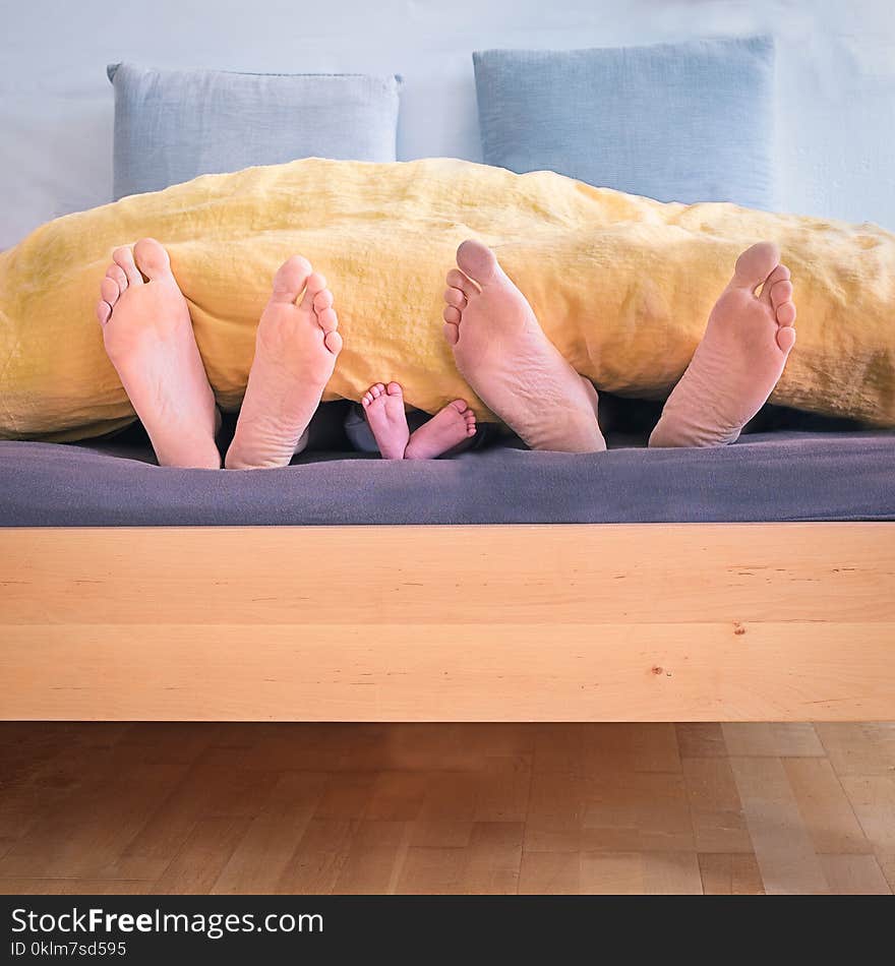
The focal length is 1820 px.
[request] Tell me by how much the light blue pillow at x=638, y=116 is farther from the camera than the spot at x=608, y=356.
[reply] 1.11 meters
[request] Which is further off, the spot at x=12, y=811 or the spot at x=671, y=174?
[reply] the spot at x=671, y=174
[request] Let me know the depth of the spot at x=295, y=337.
[reply] 1.83 meters
[request] how far apart the spot at x=608, y=356 and the light blue pillow at x=638, y=116
[reply] 1.21 meters
